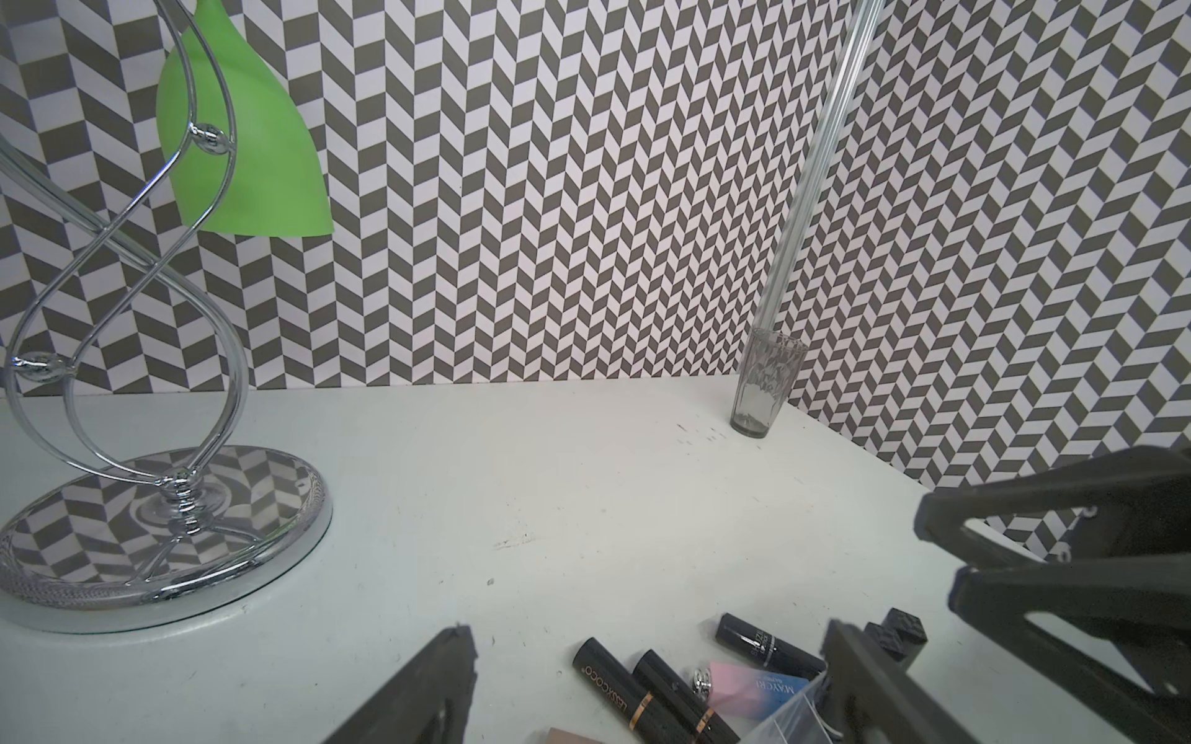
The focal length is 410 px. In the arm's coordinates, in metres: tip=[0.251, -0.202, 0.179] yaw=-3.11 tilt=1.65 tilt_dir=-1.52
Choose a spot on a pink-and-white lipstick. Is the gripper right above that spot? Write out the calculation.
Pink-and-white lipstick: pixel (761, 682)
Going straight down, the gripper lands: below the picture
Error right in the picture ≈ 0.121 m
Error up in the picture ≈ 0.116 m
Picture right, in the arm's axes = (cos(yaw), sin(yaw)) = (cos(-3.11), sin(-3.11)) = (-1.000, -0.032)
Picture up, in the arm's axes = (-sin(yaw), cos(yaw)) = (0.032, -1.000)
Move = error right × picture right + error up × picture up = 0.121 × (-1.000, -0.032) + 0.116 × (0.032, -1.000) = (-0.117, -0.120) m
Target = tip + move = (0.251, -0.202) + (-0.117, -0.120) = (0.134, -0.322) m
Length of the move = √((-0.117)² + (-0.120)²) = 0.168 m
Lined up (within 0.02 m)? 0.168 ≥ 0.02, so no
